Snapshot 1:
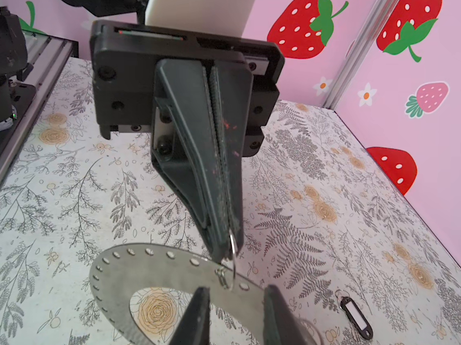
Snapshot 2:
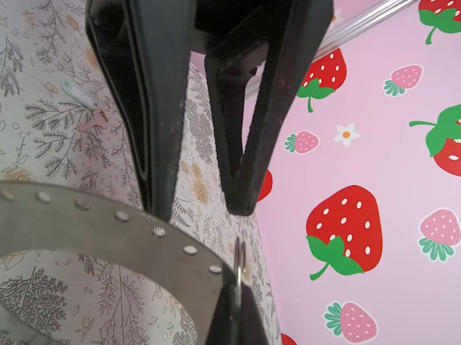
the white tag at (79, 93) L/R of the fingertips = left
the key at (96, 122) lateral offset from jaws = left by 17.7 centimetres
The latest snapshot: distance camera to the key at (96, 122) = 35.3 centimetres
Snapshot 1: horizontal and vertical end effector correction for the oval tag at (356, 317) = right by 15.4 centimetres, then down by 24.9 centimetres
